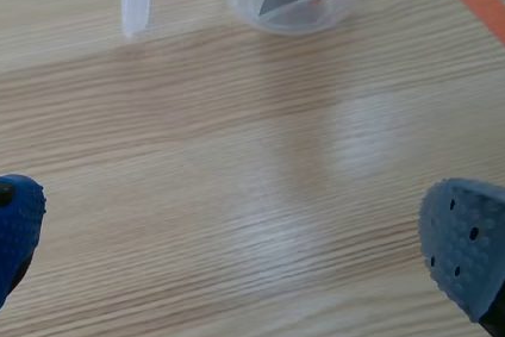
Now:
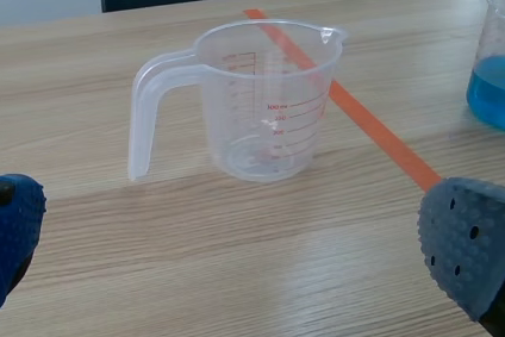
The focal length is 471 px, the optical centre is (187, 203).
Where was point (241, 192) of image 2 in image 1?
[266, 49]
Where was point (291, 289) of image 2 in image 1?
[330, 176]
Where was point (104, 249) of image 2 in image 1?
[97, 128]
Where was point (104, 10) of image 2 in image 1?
out of view
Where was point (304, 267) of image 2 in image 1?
[347, 146]
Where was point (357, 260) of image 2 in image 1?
[415, 136]
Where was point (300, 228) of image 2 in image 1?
[342, 95]
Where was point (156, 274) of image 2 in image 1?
[163, 159]
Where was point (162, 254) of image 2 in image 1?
[169, 133]
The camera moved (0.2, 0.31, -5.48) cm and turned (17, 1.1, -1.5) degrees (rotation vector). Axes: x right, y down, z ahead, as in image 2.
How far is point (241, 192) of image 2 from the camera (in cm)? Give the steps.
In image 1: (266, 49)
Lens distortion: small
Corrected for the turn = (266, 49) rotated by (-17, -1.1, 1.5) degrees = (255, 196)
Parallax in x = 255 − 241 = 14 px
Pixels from centre = 255 − 187 = 68 px
Depth = (focal length × move right − pixels from centre × move ahead) ÷ parallax = (471 × 0.2 − 68 × (-5.48)) ÷ 14 = (94.2 − (-372.64)) ÷ 14 = 466.84 ÷ 14 = 33.3 cm
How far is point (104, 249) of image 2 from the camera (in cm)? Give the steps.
In image 1: (97, 128)
Lens distortion: small
Corrected for the turn = (97, 128) rotated by (-17, -1.1, 1.5) degrees = (88, 266)
Parallax in y = 266 − 249 = 17 px
Pixels from centre = 266 − 203 = 63 px
Depth = (focal length × move down − pixels from centre × move ahead) ÷ parallax = (471 × 0.31 − 63 × (-5.48)) ÷ 17 = (146.01 − (-345.24)) ÷ 17 = 491.25 ÷ 17 = 28.9 cm
